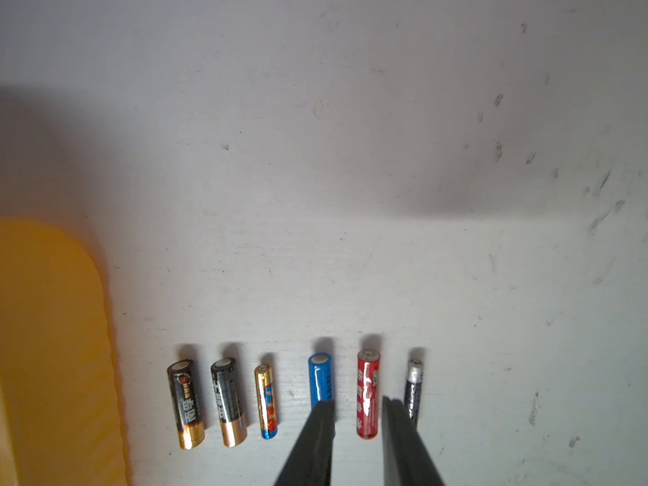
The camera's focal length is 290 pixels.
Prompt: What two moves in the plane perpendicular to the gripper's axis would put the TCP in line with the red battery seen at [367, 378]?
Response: 0.7 cm to the right, then 4.4 cm down

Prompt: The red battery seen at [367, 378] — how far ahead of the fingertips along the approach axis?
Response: 5.2 cm

